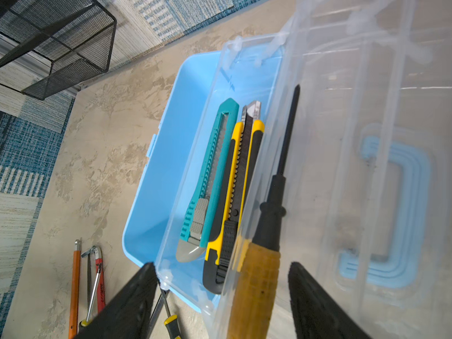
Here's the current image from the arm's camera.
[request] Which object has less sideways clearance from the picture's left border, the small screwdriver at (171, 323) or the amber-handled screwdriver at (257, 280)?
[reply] The small screwdriver
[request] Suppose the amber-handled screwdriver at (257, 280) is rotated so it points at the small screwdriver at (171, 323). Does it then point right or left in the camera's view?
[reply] Left
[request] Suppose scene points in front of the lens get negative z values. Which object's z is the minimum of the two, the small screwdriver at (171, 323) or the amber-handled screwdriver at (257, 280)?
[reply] The small screwdriver
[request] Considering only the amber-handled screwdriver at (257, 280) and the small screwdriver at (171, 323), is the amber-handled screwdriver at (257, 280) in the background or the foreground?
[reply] The foreground
